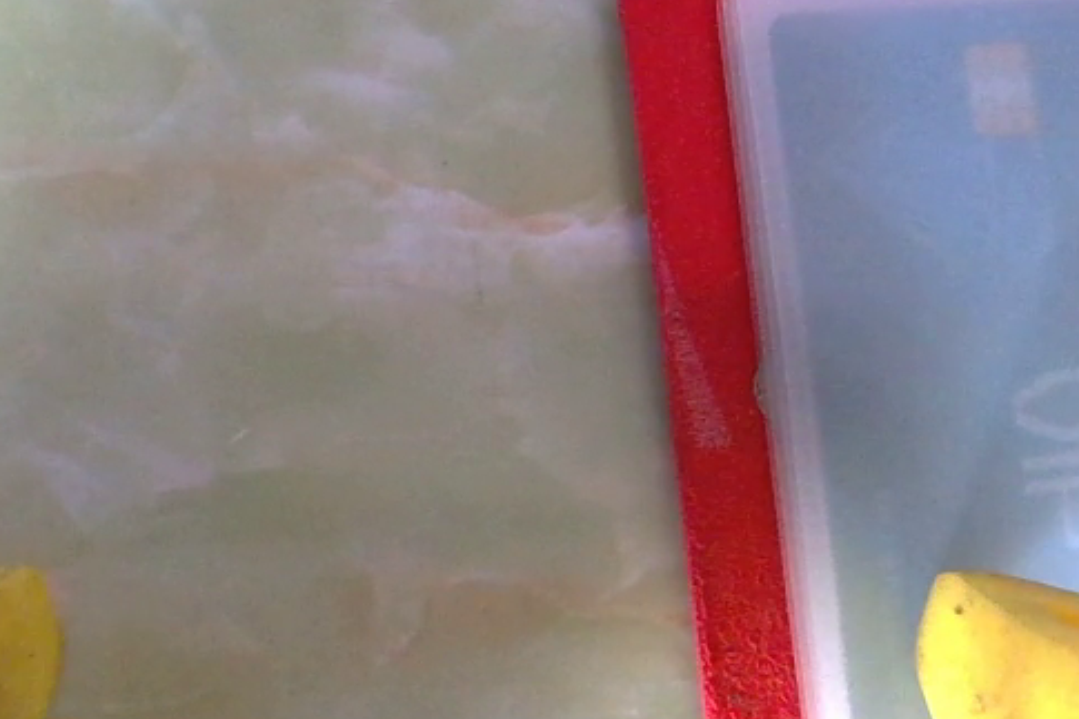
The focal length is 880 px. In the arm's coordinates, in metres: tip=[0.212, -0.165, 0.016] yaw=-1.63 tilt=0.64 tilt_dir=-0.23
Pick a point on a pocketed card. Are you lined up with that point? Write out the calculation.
Pocketed card: pixel (964, 268)
Going straight down, the gripper lands at: (478, 553)
Offset right in the image ≈ 0.053 m
Offset up in the image ≈ 0.033 m
Image right, in the arm's axes = (cos(yaw), sin(yaw)) = (cos(-1.63), sin(-1.63)) = (-0.059, -0.998)
Image up, in the arm's axes = (-sin(yaw), cos(yaw)) = (0.998, -0.059)
Move = offset right * image right + offset up * image up = 0.053 * (-0.059, -0.998) + 0.033 * (0.998, -0.059) = (0.030, -0.055) m
Goal = tip + move = (0.212, -0.165) + (0.030, -0.055) = (0.242, -0.220) m
Length of the move = sqrt(0.030^2 + (-0.055)^2) = 0.063 m
Lined up (within 0.02 m)? 0.063 >= 0.02, so no
